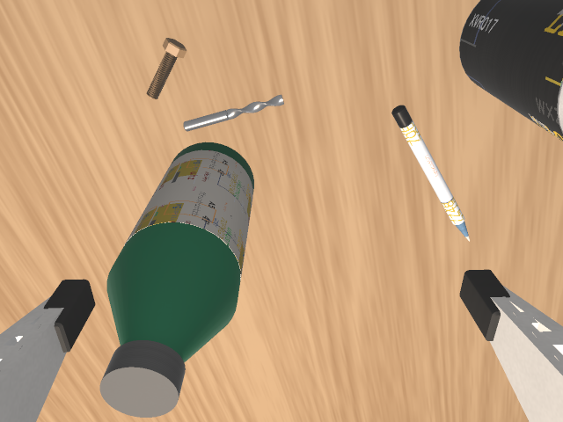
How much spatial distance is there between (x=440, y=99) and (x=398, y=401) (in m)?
0.318

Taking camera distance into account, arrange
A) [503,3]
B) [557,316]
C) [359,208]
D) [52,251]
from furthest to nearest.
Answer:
[557,316], [52,251], [359,208], [503,3]

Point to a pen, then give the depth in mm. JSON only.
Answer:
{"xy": [429, 167], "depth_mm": 303}

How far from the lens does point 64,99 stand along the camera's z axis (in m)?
0.291

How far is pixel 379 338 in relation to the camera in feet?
1.318

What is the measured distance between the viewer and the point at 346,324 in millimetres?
394

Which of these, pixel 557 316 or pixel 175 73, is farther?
pixel 557 316

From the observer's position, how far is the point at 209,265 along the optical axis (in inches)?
7.81

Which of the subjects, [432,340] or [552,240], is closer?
[552,240]

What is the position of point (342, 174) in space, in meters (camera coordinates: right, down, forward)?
(0.045, -0.027, 0.317)

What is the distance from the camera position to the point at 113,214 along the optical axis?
337 millimetres

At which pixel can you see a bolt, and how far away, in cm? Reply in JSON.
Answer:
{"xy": [165, 66], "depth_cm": 27.0}

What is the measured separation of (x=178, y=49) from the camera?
0.860 ft

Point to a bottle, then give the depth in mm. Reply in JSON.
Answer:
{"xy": [178, 277], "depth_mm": 189}

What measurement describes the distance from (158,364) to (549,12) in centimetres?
22.0

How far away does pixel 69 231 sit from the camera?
0.345m

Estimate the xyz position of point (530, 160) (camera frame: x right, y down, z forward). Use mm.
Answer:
(180, -37, 310)

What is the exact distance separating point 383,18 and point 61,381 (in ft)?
1.464

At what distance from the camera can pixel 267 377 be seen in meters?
0.432

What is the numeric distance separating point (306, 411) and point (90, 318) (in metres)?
0.242
